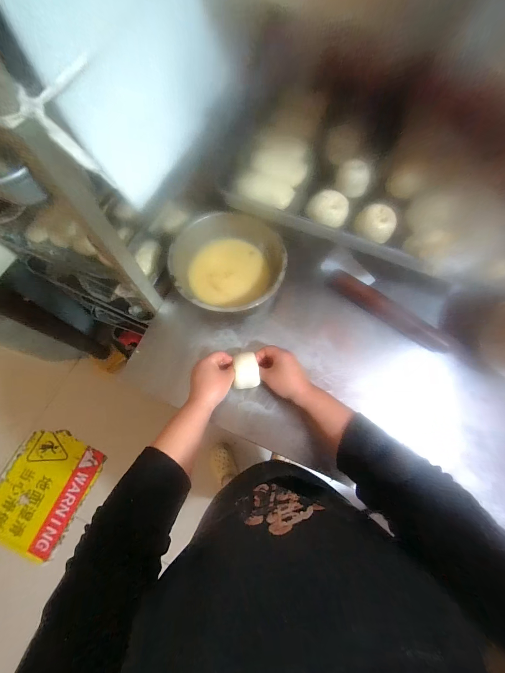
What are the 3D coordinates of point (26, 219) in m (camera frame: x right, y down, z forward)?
(-0.528, -0.274, 0.607)

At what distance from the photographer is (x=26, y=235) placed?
622 mm

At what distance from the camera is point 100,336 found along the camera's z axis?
4.119 feet

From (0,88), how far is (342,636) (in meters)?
0.56

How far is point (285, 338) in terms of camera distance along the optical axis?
0.55 meters

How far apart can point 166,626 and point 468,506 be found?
13.21 inches

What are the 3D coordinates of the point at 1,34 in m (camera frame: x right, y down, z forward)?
(-0.173, -0.209, 0.179)

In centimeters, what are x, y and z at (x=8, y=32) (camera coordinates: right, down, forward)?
(-17.0, -21.2, 18.2)

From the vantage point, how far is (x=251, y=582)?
30.3 centimetres

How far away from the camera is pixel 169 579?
295mm

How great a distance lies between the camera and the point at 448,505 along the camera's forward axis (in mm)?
280

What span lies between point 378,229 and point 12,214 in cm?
77.4

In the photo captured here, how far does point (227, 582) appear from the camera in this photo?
30.2cm

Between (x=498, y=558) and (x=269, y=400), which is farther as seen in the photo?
(x=269, y=400)

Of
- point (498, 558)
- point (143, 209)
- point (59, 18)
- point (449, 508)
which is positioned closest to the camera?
point (498, 558)

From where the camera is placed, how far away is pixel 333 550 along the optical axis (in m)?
0.32

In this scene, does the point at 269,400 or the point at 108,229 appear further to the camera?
the point at 269,400

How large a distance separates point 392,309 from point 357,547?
38.8 cm

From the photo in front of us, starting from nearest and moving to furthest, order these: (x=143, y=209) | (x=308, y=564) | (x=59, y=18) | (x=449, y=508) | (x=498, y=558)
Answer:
1. (x=498, y=558)
2. (x=449, y=508)
3. (x=308, y=564)
4. (x=59, y=18)
5. (x=143, y=209)

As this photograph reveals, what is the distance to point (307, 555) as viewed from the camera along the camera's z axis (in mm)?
318

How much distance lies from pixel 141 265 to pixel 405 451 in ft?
1.99

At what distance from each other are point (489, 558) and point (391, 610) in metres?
0.11

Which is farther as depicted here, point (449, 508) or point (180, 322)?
point (180, 322)
